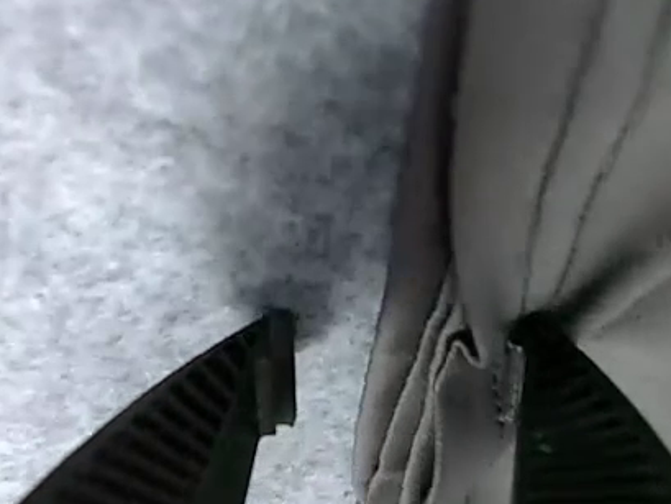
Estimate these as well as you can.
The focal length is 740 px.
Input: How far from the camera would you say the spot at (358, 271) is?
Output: 11.5 cm
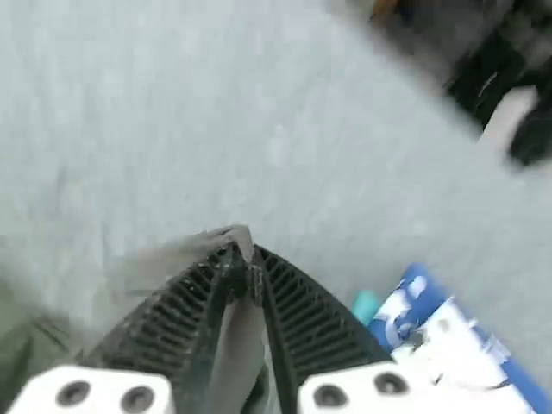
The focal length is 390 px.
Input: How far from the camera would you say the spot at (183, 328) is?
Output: 9.3 cm
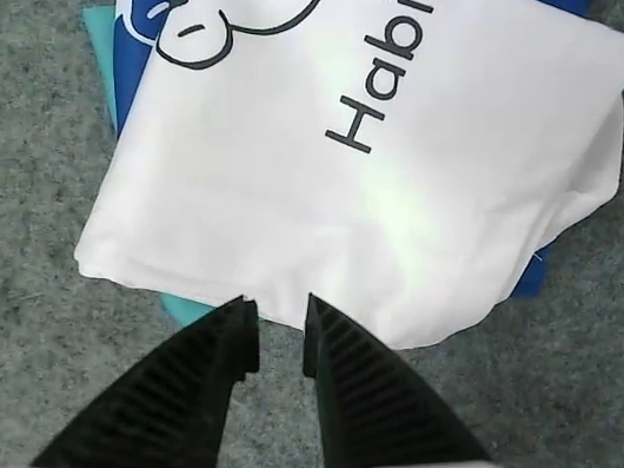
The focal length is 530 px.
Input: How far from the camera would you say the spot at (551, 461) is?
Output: 27.0 cm
